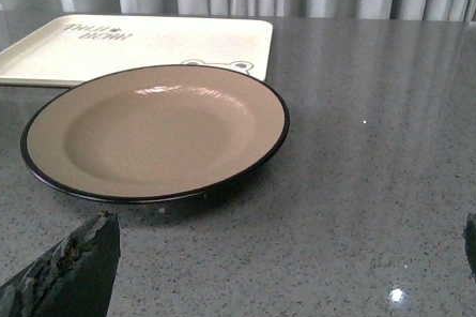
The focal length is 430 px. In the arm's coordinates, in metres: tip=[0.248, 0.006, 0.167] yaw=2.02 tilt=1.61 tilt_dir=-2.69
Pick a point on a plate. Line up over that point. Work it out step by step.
Plate: pixel (157, 134)
Where the gripper would land: below the image
Offset right in the image ≈ -0.100 m
Offset up in the image ≈ 0.276 m
Image right, in the arm's axes = (cos(yaw), sin(yaw)) = (cos(2.02), sin(2.02)) = (-0.434, 0.901)
Image up, in the arm's axes = (-sin(yaw), cos(yaw)) = (-0.901, -0.434)
Move = offset right · image right + offset up · image up = -0.100 · (-0.434, 0.901) + 0.276 · (-0.901, -0.434) = (-0.205, -0.210) m
New position = tip + move = (0.248, 0.006) + (-0.205, -0.210) = (0.043, -0.204) m
Length of the move = √((-0.205)² + (-0.210)²) = 0.293 m
Lined up before the move (within 0.02 m)? 0.293 ≥ 0.02, so no
